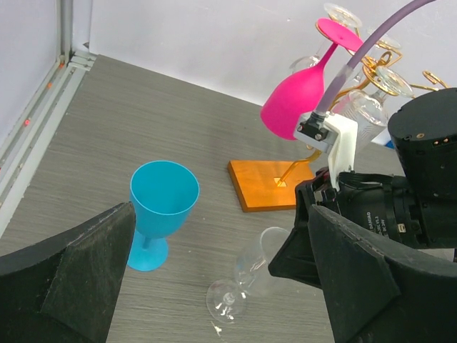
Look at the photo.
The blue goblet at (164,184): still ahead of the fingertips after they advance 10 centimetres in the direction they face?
Yep.
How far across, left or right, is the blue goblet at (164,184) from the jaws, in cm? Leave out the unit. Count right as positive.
-7.9
